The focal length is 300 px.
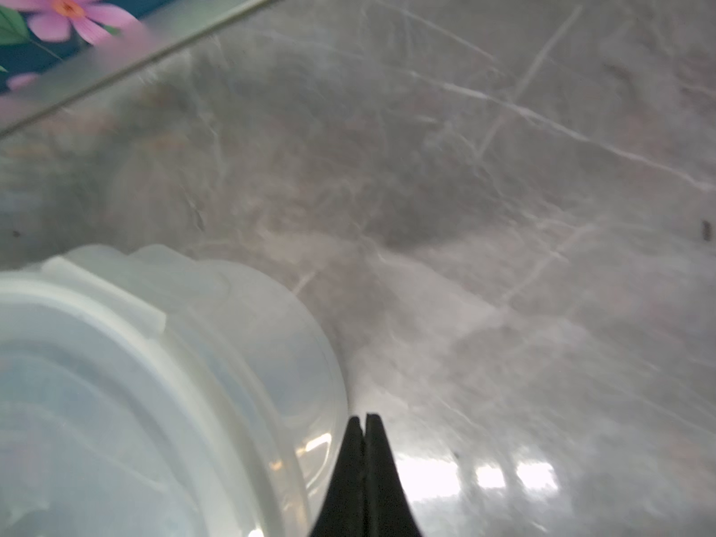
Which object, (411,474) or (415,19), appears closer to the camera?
(415,19)

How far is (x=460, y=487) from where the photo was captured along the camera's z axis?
156 millimetres

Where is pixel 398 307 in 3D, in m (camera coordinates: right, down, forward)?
(0.020, 0.018, 0.153)

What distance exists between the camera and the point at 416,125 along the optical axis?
143 mm

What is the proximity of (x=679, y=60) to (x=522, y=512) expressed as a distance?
0.645 feet

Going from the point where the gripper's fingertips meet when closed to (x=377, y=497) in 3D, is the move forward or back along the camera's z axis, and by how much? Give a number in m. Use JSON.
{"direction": "back", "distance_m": 0.030}

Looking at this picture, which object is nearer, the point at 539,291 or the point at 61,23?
the point at 539,291

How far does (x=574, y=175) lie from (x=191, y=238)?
19.7 centimetres

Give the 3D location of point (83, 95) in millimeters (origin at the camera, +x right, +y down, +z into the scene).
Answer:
(-172, -101, 181)

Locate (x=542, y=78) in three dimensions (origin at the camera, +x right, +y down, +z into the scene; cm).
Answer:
(8.0, -7.7, 13.1)

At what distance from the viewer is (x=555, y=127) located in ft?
0.43

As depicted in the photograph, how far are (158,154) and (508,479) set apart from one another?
0.25 metres

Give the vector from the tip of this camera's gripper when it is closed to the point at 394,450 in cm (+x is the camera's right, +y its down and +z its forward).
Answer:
(2.1, 4.0, 6.5)

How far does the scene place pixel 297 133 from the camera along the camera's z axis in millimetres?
154

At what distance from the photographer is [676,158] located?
0.409ft

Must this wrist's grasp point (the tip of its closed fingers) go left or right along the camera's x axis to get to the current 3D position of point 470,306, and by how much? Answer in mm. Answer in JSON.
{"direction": "right", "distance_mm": 56}

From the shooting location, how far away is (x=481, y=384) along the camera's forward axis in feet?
0.49

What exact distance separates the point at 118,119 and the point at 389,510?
231 mm

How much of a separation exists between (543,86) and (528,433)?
0.15 m

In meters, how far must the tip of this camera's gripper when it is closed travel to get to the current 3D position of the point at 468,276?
0.09

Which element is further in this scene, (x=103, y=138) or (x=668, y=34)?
(x=103, y=138)

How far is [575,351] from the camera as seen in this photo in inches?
5.48

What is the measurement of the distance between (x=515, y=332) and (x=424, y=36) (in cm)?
13.5

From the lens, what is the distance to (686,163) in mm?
124

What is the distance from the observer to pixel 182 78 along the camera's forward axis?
16.7cm
